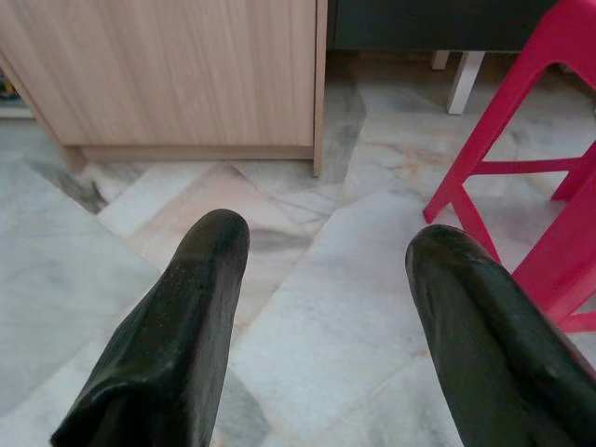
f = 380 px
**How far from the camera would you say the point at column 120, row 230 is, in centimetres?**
78.2 centimetres

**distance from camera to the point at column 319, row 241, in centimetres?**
76.1 centimetres

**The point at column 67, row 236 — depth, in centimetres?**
77.7 centimetres

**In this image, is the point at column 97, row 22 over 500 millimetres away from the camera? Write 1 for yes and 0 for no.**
1

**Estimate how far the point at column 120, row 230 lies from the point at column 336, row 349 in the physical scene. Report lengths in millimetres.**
500 millimetres

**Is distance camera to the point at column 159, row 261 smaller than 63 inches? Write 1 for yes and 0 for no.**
1

